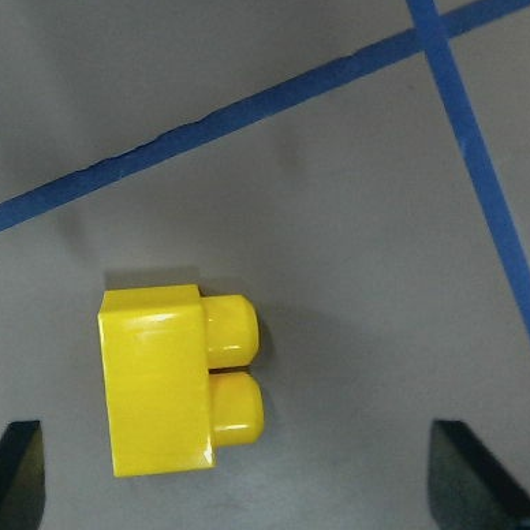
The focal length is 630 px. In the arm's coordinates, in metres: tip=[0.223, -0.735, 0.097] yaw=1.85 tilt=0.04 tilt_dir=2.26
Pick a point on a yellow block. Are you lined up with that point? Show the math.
Yellow block: at (161, 381)
Going straight down, the gripper lands at: (220, 348)
Offset right in the picture: about -0.021 m
Offset up in the picture: about -0.011 m
Picture right, in the arm's axes = (cos(yaw), sin(yaw)) = (cos(1.85), sin(1.85)) = (-0.276, 0.961)
Picture up, in the arm's axes = (-sin(yaw), cos(yaw)) = (-0.961, -0.276)
Move = offset right * picture right + offset up * picture up = -0.021 * (-0.276, 0.961) + (-0.011) * (-0.961, -0.276) = (0.016, -0.017) m
Target = tip + move = (0.223, -0.735) + (0.016, -0.017) = (0.239, -0.752) m
Distance to move = sqrt(0.016^2 + (-0.017)^2) = 0.023 m
Lined up (within 0.02 m)? 0.023 >= 0.02, so no
